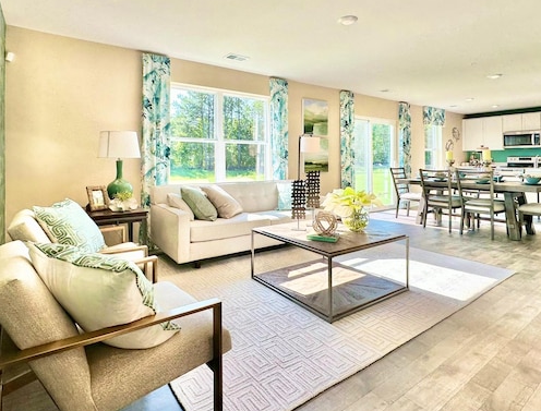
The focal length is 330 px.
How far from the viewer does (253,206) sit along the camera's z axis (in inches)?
187

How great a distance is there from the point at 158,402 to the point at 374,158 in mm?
6897

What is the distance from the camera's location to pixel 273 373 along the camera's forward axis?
1863 millimetres

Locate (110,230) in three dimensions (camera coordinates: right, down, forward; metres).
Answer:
(-1.61, 0.25, 3.36)

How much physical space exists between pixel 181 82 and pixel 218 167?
1.31 m

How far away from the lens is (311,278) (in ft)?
10.7

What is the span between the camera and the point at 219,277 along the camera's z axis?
3.36 meters

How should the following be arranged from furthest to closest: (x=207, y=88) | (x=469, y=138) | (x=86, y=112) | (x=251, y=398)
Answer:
1. (x=469, y=138)
2. (x=207, y=88)
3. (x=86, y=112)
4. (x=251, y=398)

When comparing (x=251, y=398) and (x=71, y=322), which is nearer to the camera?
(x=71, y=322)

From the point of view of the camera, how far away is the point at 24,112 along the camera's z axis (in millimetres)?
3480

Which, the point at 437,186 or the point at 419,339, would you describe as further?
the point at 437,186

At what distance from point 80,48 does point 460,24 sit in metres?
4.17

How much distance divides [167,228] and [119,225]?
492mm

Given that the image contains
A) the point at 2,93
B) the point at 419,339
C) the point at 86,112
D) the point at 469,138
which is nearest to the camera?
the point at 419,339

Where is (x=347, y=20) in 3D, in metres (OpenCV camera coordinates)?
(0.76, -1.83, 3.15)

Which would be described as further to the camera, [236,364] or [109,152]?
[109,152]

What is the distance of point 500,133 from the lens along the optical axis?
8939 millimetres

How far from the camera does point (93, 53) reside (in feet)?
12.5

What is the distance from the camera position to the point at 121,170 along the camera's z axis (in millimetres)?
3695

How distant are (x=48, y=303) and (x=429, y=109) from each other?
362 inches

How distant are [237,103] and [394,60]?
2379 millimetres

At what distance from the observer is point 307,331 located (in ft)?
7.51

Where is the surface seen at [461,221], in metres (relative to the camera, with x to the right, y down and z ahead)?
(2.94, 0.24, 5.11)
